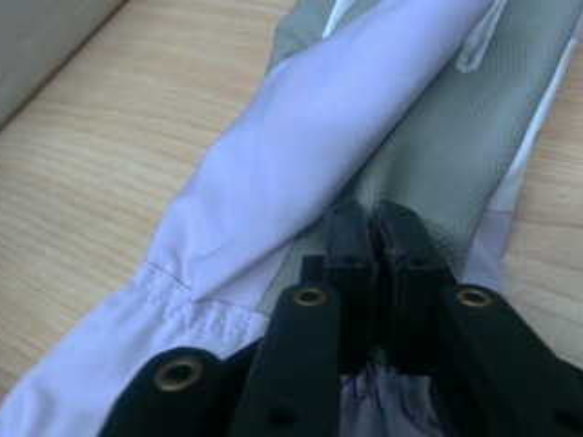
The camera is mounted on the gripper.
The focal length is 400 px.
the surface at x=128, y=70 depth (from camera) = 22.6 cm
the surface at x=378, y=111 depth from viewpoint = 9.2 cm
the surface at x=97, y=219 ↔ the surface at x=378, y=111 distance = 13.5 cm
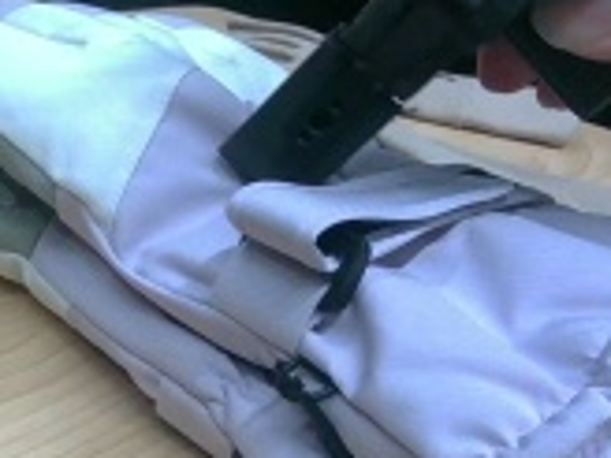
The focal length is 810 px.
the surface at x=35, y=72 depth (from camera) = 21.3 cm
the surface at x=24, y=61 depth from viewpoint = 21.5 cm
the surface at x=270, y=266 ↔ the surface at x=35, y=72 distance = 9.4 cm
